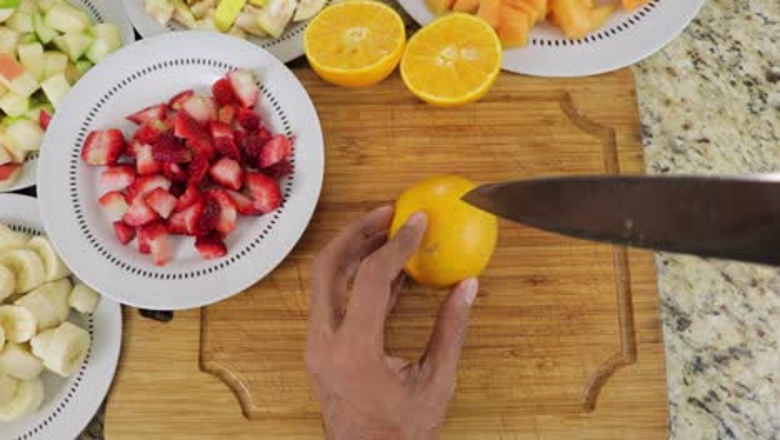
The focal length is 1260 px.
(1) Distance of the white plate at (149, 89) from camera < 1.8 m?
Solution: Yes.
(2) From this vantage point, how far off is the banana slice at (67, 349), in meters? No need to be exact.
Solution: 0.87 m.
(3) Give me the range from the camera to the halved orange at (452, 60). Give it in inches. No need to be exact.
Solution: 36 in.
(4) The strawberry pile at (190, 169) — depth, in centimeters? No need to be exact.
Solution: 91 cm.
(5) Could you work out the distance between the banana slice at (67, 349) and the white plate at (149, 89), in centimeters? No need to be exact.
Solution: 21 cm.
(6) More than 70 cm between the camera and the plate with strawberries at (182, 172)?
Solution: Yes.
